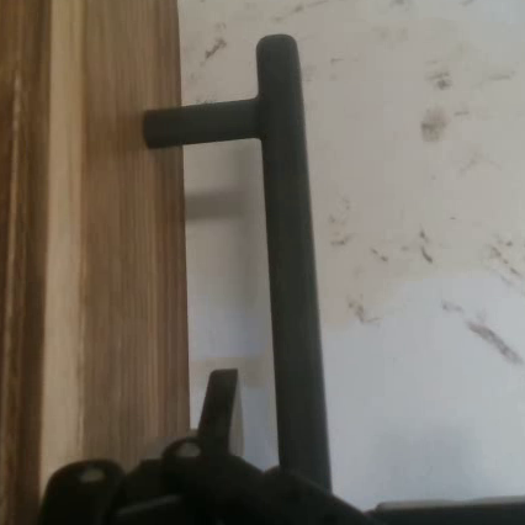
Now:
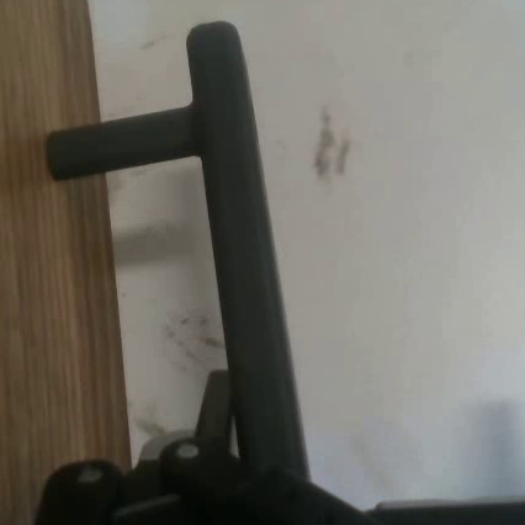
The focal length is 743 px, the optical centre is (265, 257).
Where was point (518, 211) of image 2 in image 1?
out of view
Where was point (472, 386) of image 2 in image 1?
out of view
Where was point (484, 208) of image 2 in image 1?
out of view
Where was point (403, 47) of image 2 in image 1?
out of view
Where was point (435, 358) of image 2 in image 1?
out of view
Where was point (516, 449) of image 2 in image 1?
out of view
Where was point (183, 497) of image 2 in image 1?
on the gripper
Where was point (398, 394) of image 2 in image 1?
out of view
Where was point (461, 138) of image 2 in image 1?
out of view
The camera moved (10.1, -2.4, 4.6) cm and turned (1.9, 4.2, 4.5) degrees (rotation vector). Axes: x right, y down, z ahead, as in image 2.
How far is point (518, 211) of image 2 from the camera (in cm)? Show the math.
Same point in image 1: out of view, so can't triangulate
Estimated depth: about 25.1 cm
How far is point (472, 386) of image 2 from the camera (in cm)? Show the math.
Same point in image 1: out of view, so can't triangulate
Estimated depth: about 23.7 cm
